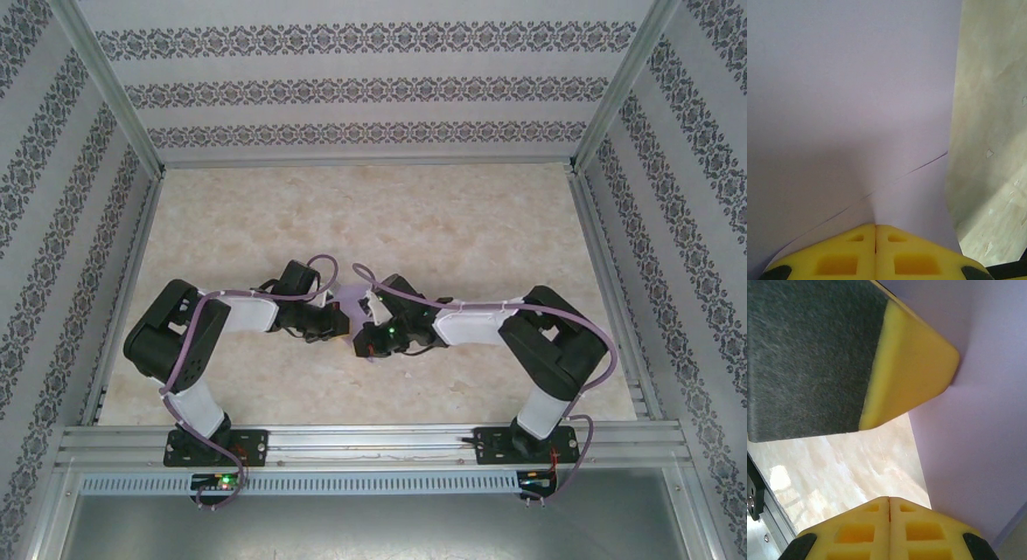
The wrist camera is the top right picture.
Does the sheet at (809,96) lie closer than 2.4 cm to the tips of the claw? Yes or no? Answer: No
